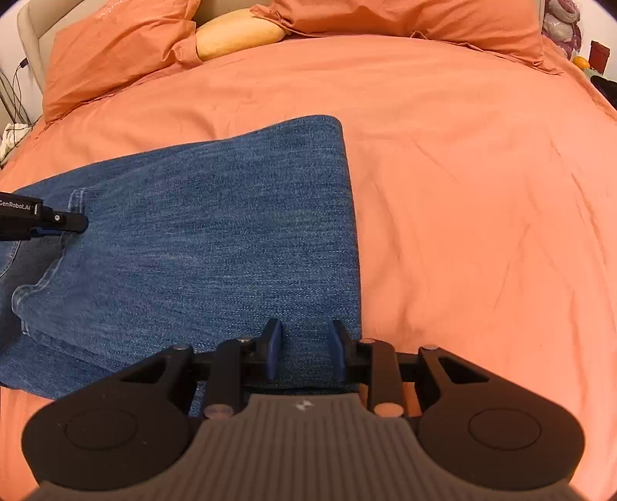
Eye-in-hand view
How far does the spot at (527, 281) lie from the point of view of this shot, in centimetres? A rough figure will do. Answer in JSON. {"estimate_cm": 15}
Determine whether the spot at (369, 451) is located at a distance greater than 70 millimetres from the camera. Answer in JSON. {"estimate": false}
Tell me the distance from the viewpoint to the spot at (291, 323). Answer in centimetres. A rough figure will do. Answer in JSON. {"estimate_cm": 13}
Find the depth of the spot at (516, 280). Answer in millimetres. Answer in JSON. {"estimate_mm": 151}
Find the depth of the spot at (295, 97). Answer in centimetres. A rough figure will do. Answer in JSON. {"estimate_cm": 30}
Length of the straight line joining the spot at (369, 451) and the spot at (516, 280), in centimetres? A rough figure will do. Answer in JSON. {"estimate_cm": 17}
